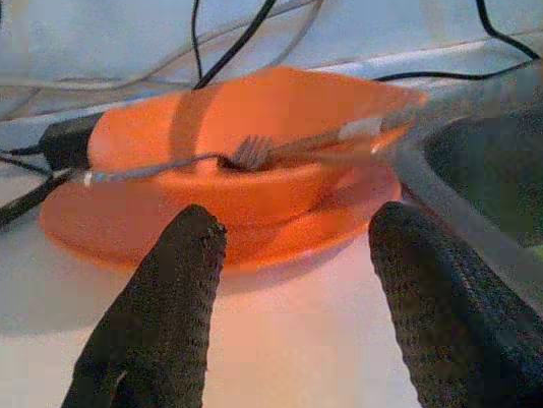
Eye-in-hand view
Q: what is distance of the fork near (267, 146) to the camera
No need to be exact.
A: I'd estimate 295 mm.
Q: Quick check: how far is the surface at (433, 189) from the fork near (267, 146)? No need to be exact.
A: ~115 mm
Q: Give me the depth of the surface at (201, 232). No need to be exact.
A: Estimated at 90 mm.
Q: Compute the depth of the surface at (188, 271) in camera coordinates. No need to be exact.
A: It's 76 mm away.
